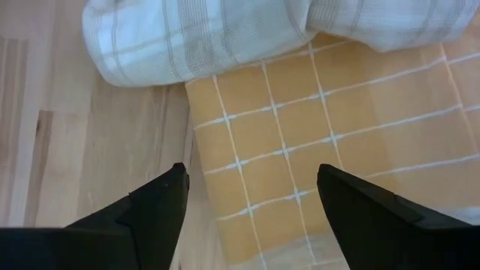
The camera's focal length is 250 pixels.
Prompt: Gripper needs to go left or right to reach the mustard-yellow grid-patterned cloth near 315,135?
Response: Right

